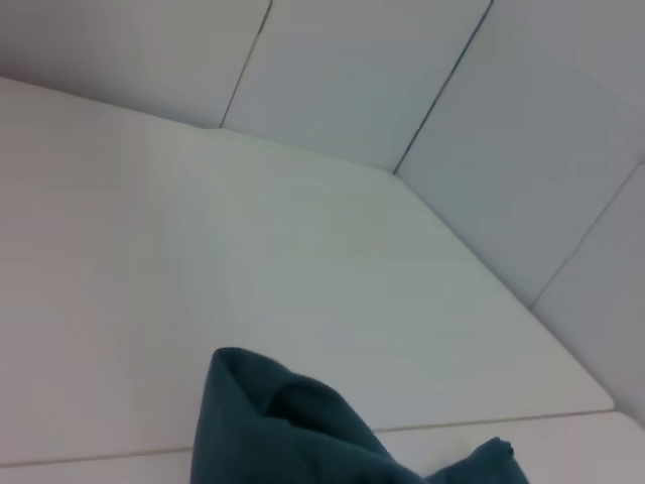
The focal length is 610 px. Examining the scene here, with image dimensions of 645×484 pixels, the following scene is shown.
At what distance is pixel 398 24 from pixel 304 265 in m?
0.49

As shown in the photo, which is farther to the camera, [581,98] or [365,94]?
[365,94]

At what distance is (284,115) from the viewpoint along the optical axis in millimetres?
1019

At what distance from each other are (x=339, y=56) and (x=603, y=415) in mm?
648

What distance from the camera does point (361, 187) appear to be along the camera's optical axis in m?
1.06

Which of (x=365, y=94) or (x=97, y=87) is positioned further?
(x=365, y=94)

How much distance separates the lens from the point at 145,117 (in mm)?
888

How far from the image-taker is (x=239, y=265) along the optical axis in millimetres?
672

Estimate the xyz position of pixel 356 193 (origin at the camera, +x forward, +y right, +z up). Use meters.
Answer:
(1.023, 0.067, 0.089)

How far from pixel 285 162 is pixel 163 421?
604 mm

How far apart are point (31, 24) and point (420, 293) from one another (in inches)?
23.72

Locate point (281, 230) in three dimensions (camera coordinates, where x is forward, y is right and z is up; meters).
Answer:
(0.789, -0.045, 0.020)

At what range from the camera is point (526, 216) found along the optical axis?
3.209ft

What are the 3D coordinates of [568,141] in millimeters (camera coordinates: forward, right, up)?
(931, 380, 157)

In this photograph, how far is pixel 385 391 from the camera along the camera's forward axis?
60.4 cm

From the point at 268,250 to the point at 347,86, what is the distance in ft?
1.40

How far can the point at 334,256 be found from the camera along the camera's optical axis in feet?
2.62

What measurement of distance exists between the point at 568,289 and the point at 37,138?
74.1cm

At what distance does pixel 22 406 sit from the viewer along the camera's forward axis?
0.41 m

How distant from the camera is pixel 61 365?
1.476 feet

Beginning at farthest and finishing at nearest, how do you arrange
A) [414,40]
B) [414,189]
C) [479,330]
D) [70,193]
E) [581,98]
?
[414,189]
[414,40]
[581,98]
[479,330]
[70,193]

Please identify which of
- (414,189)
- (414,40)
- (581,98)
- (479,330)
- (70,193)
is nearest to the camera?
(70,193)
